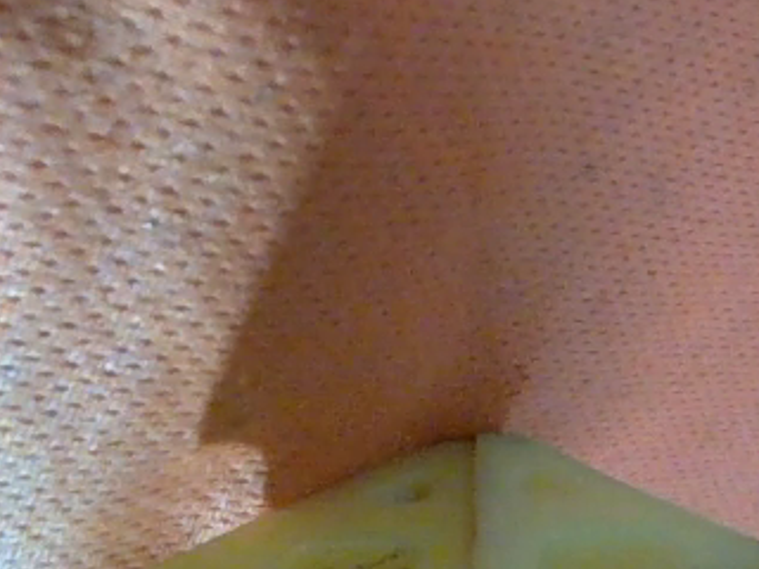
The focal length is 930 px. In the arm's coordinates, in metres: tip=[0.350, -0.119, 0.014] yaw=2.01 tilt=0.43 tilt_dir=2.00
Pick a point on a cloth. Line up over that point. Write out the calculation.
Cloth: pixel (292, 34)
Going straight down, the gripper lands at: (472, 483)
Error right in the picture ≈ -0.014 m
Error up in the picture ≈ 0.051 m
Picture right, in the arm's axes = (cos(yaw), sin(yaw)) = (cos(2.01), sin(2.01)) = (-0.425, 0.905)
Picture up, in the arm's axes = (-sin(yaw), cos(yaw)) = (-0.905, -0.425)
Move = error right × picture right + error up × picture up = -0.014 × (-0.425, 0.905) + 0.051 × (-0.905, -0.425) = (-0.040, -0.034) m
Target = tip + move = (0.350, -0.119) + (-0.040, -0.034) = (0.310, -0.153) m
Length of the move = √((-0.040)² + (-0.034)²) = 0.052 m
Lined up before the move (within 0.02 m)? 0.052 ≥ 0.02, so no
